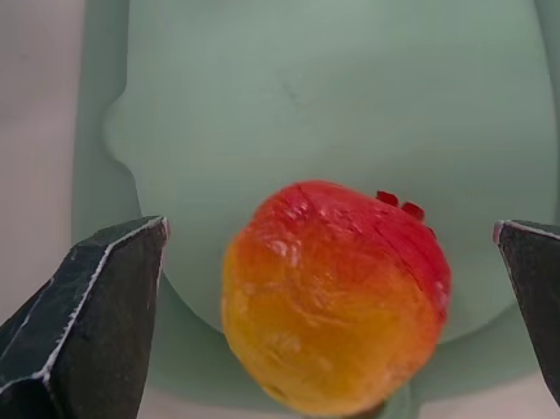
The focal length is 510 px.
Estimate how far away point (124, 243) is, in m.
0.079
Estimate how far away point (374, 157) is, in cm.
19.9
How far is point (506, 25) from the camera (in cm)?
21.1
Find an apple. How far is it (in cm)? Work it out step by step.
Pixel: (334, 295)
Opposite edges: (308, 414), (356, 191)
Size in pixels = √((356 - 308)² + (414 - 191)²) = 228 px
Physical size ≈ 6.1 cm
Distance = focal length × physical size / size in pixels = 510 × 6.1 / 228 = 13.6 cm
